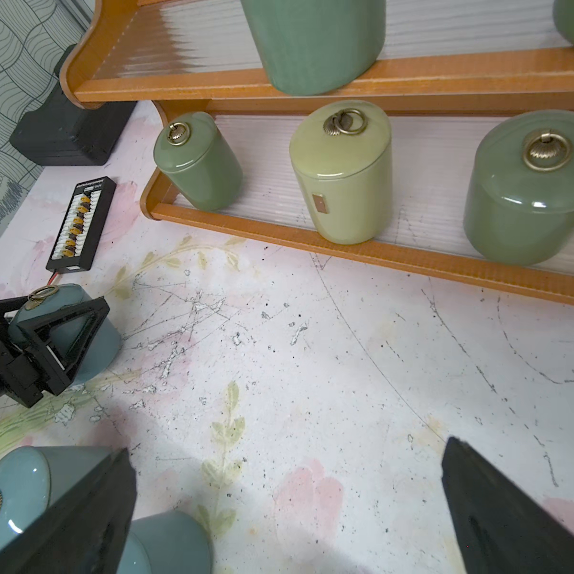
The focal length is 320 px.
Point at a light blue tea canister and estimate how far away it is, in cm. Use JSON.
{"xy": [167, 546], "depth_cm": 23.0}
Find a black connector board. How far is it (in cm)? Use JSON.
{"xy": [87, 208], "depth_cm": 48.6}
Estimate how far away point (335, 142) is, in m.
0.24
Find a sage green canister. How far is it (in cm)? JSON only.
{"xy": [193, 154], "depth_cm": 31.8}
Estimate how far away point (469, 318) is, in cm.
26.8
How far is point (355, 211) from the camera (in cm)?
26.2
